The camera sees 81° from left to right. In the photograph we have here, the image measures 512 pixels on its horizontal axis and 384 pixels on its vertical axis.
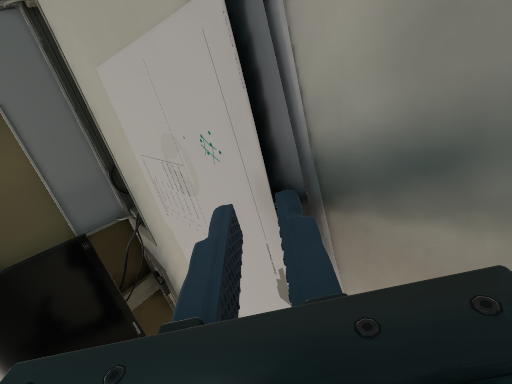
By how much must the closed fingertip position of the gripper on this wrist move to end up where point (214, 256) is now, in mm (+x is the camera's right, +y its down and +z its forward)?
(-17, 12, -42)

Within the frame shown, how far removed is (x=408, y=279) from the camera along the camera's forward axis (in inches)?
5.08

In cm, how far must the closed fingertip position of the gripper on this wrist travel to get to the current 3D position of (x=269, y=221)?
4.0

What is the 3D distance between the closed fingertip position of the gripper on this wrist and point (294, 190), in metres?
0.023

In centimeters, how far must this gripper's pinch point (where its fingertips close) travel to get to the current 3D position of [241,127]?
5.0

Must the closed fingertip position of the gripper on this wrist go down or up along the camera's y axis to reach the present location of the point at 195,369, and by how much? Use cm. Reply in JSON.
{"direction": "down", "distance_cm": 2.2}

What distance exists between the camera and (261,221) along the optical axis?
20.2cm

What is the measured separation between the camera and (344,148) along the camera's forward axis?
12.3cm

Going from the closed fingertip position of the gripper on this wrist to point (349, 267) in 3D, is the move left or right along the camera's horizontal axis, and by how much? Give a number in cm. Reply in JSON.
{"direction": "right", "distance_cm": 4.8}

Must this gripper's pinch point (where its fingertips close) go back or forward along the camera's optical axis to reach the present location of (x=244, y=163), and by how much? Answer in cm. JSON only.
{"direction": "forward", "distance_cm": 3.2}

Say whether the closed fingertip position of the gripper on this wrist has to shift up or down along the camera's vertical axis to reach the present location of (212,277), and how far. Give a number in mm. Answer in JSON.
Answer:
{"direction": "down", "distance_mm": 17}

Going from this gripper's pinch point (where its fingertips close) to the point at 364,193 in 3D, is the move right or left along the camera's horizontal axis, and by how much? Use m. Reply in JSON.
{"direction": "right", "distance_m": 0.045}

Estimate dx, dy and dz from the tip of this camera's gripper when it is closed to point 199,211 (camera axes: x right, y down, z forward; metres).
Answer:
(-0.056, 0.008, 0.139)

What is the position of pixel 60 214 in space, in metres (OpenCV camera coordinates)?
(-0.415, 0.048, 0.633)

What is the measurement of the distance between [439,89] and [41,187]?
713 mm

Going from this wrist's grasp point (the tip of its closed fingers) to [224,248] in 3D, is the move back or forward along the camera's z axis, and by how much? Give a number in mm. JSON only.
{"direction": "back", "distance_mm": 38}

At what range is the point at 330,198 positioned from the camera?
0.143m

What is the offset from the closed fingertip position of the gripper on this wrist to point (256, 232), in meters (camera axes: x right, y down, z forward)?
(-0.001, 0.018, 0.064)

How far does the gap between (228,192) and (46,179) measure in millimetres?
507

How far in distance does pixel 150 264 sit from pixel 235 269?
0.684 meters
